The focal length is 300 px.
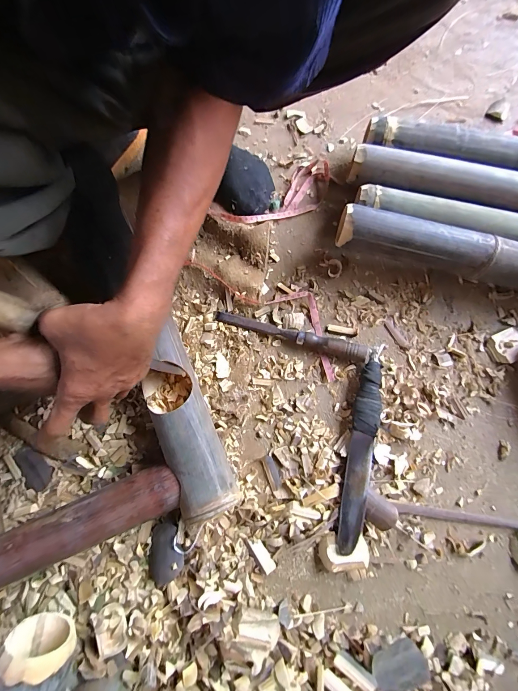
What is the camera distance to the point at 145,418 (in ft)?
1.482

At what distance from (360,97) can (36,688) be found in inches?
36.76

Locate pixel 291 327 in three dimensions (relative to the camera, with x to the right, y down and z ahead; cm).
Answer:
(5.3, -2.8, 48.1)

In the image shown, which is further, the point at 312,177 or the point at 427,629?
the point at 312,177

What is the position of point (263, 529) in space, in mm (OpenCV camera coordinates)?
(6, 251, 410)

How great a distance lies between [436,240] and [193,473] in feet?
1.454

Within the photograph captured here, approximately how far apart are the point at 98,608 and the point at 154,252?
444mm

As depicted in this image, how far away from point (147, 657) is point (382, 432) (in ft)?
1.341

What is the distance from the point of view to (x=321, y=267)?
50.4 centimetres

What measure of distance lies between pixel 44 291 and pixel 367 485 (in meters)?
0.536

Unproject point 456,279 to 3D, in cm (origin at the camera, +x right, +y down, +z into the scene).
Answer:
(32.3, -10.8, 48.9)

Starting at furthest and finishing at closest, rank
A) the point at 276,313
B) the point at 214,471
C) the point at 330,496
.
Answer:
the point at 276,313 > the point at 330,496 > the point at 214,471

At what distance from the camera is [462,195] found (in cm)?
46.0

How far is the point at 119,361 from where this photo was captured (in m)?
0.273

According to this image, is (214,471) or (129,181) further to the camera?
(129,181)

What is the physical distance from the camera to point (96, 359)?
0.261 m

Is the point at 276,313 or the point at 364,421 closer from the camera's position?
the point at 364,421

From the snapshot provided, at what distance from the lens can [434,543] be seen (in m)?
0.401

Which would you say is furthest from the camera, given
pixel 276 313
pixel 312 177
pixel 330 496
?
pixel 312 177

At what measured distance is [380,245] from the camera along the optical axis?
423mm

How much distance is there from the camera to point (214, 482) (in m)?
0.366

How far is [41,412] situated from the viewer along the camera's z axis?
0.453 meters

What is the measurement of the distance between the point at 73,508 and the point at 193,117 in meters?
0.448
